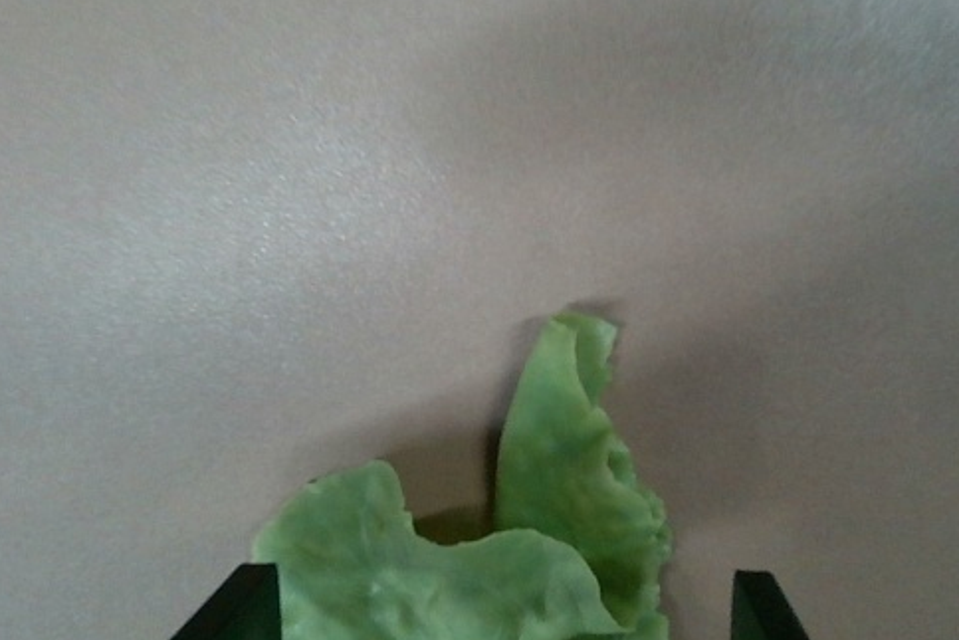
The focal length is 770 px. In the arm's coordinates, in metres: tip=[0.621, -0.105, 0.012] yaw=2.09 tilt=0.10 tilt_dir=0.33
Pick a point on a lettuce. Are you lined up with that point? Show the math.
Lettuce: at (490, 625)
Spot straight below the gripper: (506, 607)
Error right in the image: about -0.003 m
Error up in the image: about -0.003 m
Image right, in the arm's axes = (cos(yaw), sin(yaw)) = (cos(2.09), sin(2.09)) = (-0.496, 0.868)
Image up, in the arm's axes = (-sin(yaw), cos(yaw)) = (-0.868, -0.496)
Move = error right * image right + error up * image up = -0.003 * (-0.496, 0.868) + (-0.003) * (-0.868, -0.496) = (0.004, -0.001) m
Target = tip + move = (0.621, -0.105) + (0.004, -0.001) = (0.625, -0.106) m
Distance to move = sqrt(0.004^2 + (-0.001)^2) = 0.004 m
Lined up (within 0.02 m)? 0.004 < 0.02, so yes
